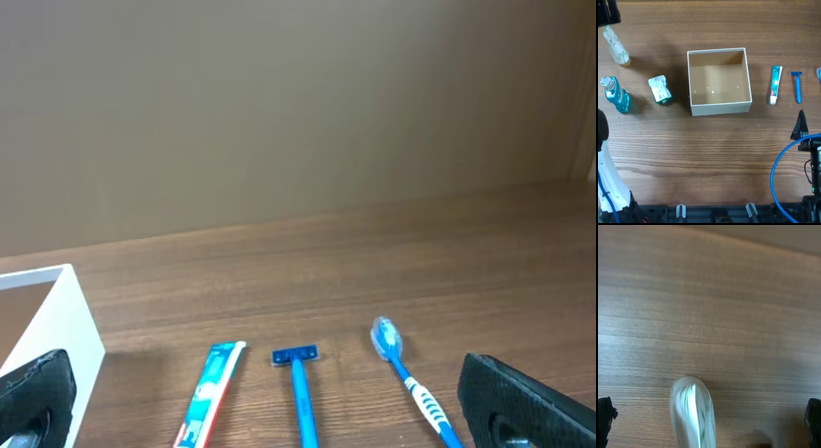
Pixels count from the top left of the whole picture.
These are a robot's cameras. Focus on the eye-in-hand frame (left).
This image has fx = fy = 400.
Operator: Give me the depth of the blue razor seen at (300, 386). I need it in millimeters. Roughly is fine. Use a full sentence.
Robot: The distance from the camera to the blue razor seen at (300, 386) is 312mm.
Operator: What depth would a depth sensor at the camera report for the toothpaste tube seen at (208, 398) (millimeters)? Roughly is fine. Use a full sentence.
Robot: The camera sees the toothpaste tube seen at (208, 398) at a depth of 303mm.
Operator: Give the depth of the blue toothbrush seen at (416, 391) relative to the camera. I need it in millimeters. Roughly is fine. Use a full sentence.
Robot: Relative to the camera, the blue toothbrush seen at (416, 391) sits at a depth of 309mm.
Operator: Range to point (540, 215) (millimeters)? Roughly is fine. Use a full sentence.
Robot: The z-distance from the camera to point (540, 215) is 565mm.
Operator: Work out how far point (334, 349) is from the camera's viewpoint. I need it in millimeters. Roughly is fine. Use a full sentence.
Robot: The depth of point (334, 349) is 366mm.
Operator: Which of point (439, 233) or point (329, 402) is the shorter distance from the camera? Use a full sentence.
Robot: Measured from the camera, the closer of point (439, 233) and point (329, 402) is point (329, 402).
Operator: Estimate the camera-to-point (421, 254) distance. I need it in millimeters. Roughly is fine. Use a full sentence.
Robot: The depth of point (421, 254) is 500mm.
